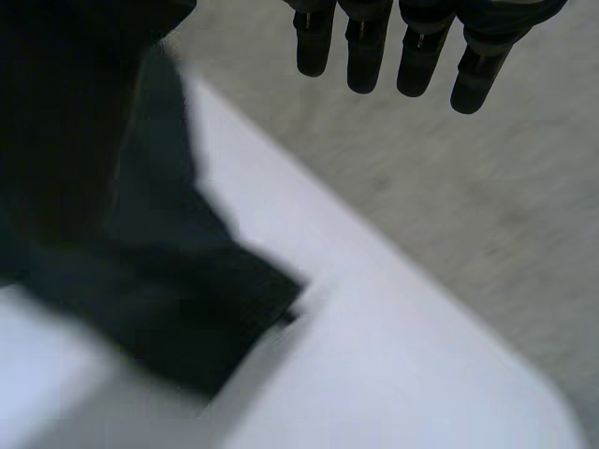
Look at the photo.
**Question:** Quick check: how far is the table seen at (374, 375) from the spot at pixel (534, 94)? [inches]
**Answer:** Roughly 16.8 in.

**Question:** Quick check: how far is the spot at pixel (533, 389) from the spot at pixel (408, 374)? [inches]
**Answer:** Roughly 11.8 in.

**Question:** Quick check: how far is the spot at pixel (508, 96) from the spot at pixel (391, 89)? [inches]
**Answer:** Roughly 6.4 in.

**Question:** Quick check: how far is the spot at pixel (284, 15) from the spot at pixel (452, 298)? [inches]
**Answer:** Roughly 21.5 in.

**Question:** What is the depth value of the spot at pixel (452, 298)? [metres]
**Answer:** Roughly 0.609 m.

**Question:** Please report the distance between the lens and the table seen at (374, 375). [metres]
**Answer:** Roughly 0.364 m.

